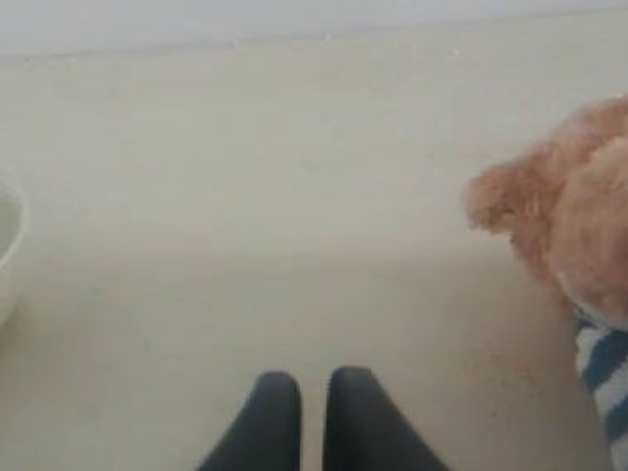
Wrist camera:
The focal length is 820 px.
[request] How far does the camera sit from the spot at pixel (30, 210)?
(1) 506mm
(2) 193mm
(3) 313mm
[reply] 1
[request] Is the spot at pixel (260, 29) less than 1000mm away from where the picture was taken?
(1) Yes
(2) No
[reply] 1
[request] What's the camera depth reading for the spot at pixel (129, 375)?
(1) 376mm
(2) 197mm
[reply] 1
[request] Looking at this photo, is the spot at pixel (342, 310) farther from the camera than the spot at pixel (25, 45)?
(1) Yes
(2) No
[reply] 2
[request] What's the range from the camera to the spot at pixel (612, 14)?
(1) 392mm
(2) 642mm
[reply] 2
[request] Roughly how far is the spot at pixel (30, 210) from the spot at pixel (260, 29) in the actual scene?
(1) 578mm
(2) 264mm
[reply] 2
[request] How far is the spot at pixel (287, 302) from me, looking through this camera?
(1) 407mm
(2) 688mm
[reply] 1
